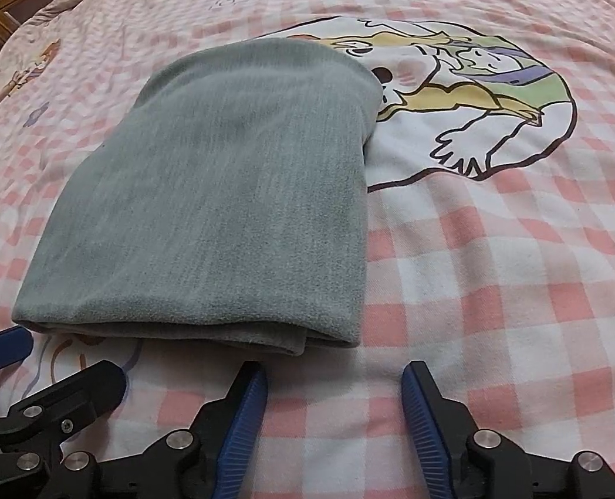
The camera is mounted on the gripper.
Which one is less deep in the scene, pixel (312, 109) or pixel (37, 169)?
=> The closer one is pixel (312, 109).
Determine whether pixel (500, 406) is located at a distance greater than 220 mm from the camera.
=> No
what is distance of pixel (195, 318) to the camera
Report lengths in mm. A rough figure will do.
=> I'd say 100 mm.
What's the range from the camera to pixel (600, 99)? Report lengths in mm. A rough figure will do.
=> About 188 mm.
